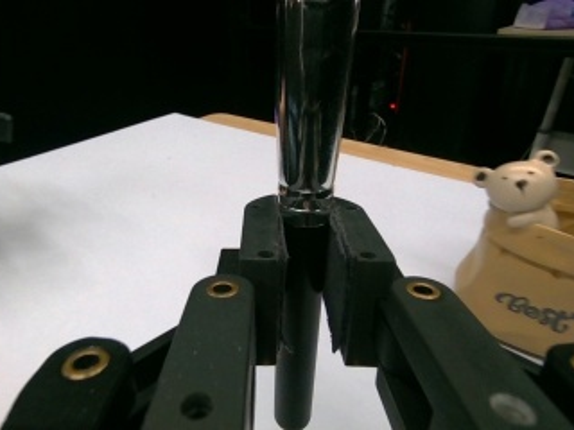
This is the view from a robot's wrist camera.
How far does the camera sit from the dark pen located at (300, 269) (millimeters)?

99mm

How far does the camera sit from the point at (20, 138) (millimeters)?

1036mm

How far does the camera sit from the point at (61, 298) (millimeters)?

262mm

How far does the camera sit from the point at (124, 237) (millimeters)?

329mm

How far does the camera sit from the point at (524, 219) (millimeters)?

189mm

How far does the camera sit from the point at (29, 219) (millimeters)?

355mm

